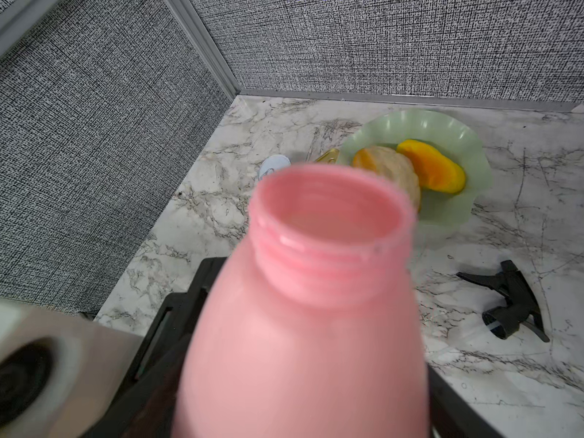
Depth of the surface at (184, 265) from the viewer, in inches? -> 22 inches
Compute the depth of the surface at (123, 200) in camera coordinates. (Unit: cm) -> 65 centimetres
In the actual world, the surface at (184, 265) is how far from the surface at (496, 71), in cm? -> 71 centimetres
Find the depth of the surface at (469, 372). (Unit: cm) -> 31 centimetres
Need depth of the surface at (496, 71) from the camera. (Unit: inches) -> 16 inches
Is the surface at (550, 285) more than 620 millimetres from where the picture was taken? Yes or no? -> No
